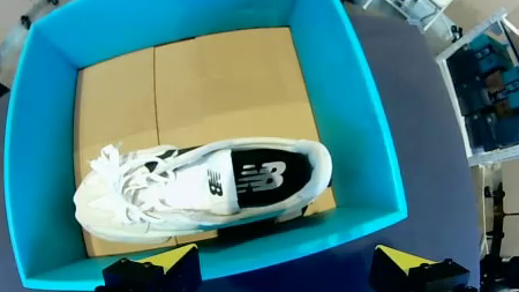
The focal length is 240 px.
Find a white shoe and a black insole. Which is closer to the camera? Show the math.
White shoe: pixel (149, 195), depth ≈ 18.9 cm
Black insole: pixel (266, 172), depth ≈ 21.4 cm
Compare the depths: 18.9 < 21.4
Closer: white shoe
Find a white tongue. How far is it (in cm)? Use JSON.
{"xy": [203, 186], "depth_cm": 19.0}
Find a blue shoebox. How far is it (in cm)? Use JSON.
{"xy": [149, 9], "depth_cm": 22.2}
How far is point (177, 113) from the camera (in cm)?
29.0
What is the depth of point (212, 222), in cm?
18.9
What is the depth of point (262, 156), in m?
0.22
